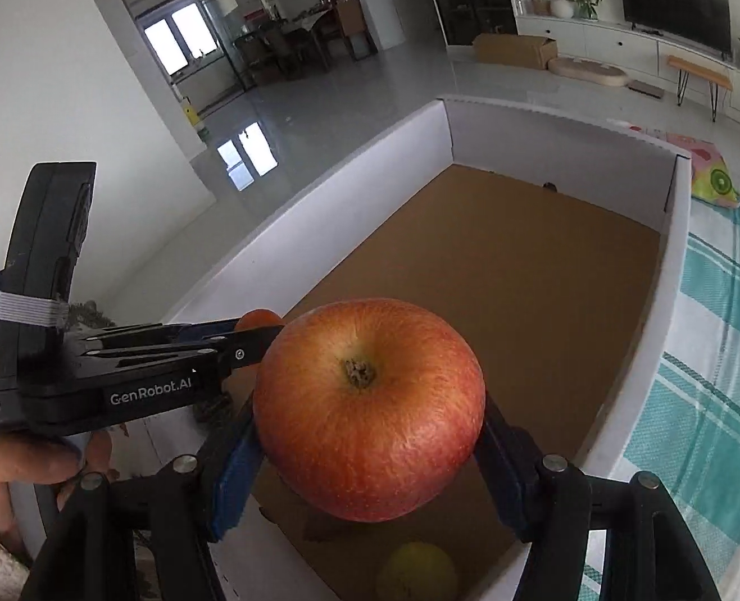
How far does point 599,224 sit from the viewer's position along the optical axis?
31.9 cm

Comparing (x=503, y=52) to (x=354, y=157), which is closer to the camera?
(x=354, y=157)

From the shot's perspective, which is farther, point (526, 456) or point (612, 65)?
point (612, 65)

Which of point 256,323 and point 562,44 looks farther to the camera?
point 562,44

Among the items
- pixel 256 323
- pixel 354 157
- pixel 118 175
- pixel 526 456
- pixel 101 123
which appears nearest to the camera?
pixel 526 456

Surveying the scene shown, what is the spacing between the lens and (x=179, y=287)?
1542 millimetres

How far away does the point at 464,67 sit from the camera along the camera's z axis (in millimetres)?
2225

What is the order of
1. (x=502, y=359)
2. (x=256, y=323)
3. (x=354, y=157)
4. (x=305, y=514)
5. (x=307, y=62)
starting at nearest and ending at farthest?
(x=256, y=323)
(x=305, y=514)
(x=502, y=359)
(x=354, y=157)
(x=307, y=62)

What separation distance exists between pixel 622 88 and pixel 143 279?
10.803 ft

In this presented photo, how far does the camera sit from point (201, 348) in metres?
0.148

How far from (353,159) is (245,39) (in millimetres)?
4642

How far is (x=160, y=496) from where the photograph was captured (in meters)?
0.057

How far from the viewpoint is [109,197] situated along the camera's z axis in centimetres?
140.3

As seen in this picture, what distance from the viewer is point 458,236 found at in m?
0.373

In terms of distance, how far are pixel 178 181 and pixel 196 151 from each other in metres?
1.089

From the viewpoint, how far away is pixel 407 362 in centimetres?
7.7

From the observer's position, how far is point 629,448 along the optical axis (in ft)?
0.572

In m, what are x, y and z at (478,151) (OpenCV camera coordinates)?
(0.146, -0.200, 0.419)

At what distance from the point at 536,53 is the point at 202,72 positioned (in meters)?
3.927

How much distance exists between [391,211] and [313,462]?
390 millimetres

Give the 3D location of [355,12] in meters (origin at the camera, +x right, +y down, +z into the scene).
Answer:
(-0.155, -3.186, 2.825)

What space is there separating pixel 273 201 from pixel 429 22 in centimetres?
337.9

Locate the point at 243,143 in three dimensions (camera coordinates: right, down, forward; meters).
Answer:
(-1.044, -1.297, 2.504)
